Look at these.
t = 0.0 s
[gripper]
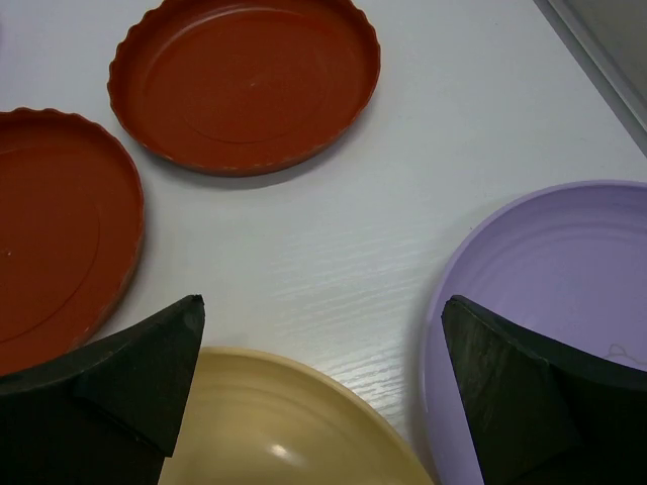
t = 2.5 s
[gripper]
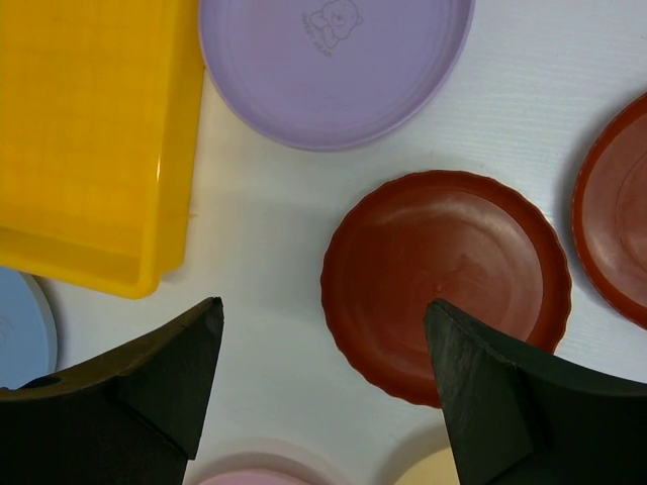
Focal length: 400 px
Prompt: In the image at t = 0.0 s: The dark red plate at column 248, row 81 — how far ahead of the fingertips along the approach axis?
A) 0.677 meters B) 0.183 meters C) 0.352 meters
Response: B

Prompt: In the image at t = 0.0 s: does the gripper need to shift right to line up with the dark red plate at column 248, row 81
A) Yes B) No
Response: B

